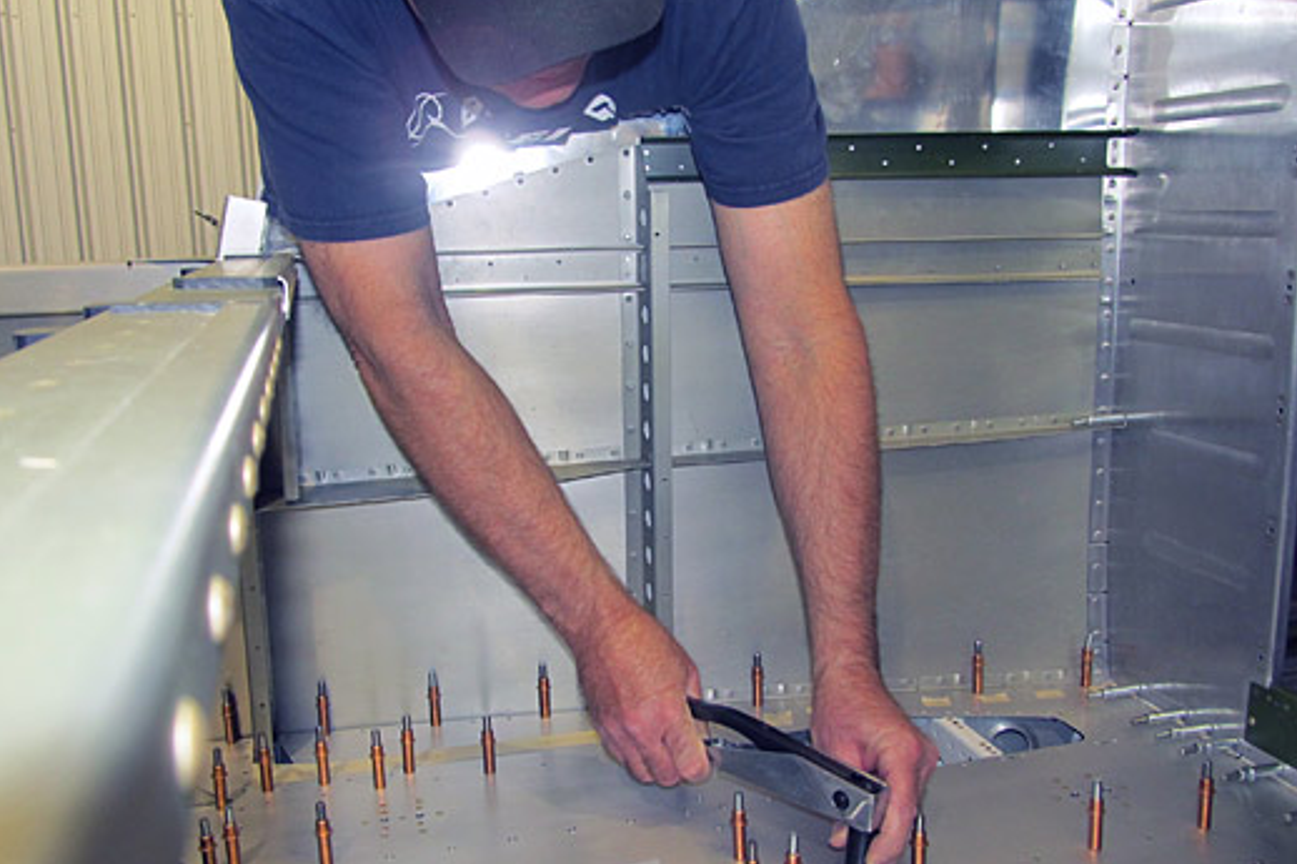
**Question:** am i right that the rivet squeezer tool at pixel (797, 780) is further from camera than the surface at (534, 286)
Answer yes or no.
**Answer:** No

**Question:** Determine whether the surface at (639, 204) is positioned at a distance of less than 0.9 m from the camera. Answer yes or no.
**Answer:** No

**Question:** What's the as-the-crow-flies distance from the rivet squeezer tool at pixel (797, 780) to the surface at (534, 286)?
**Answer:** The distance is about 0.53 m.

